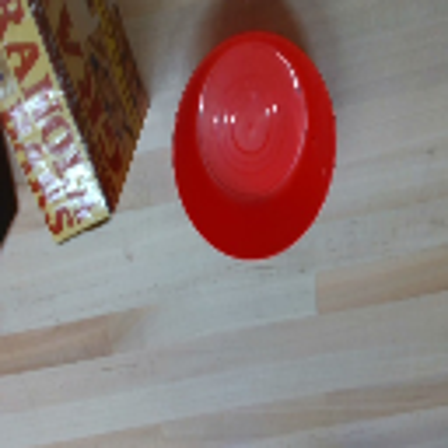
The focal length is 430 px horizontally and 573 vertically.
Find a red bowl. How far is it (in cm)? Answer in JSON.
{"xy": [236, 183], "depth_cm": 34.6}
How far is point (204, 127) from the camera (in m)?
0.332
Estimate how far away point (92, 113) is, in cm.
23.1
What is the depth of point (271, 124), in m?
0.334
